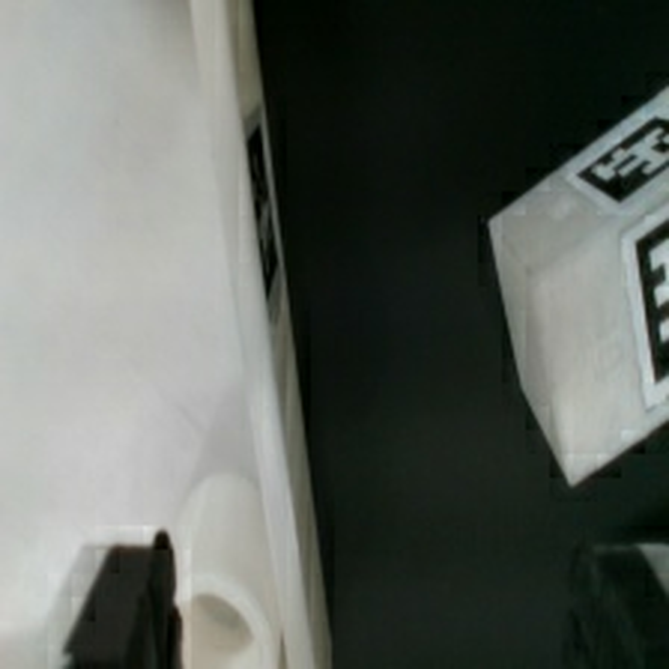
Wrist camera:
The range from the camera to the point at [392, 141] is 12.1 cm.
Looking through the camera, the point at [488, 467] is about 14.0 cm away.
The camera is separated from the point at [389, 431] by 13.7 cm.
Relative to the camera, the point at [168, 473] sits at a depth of 13.8 cm.
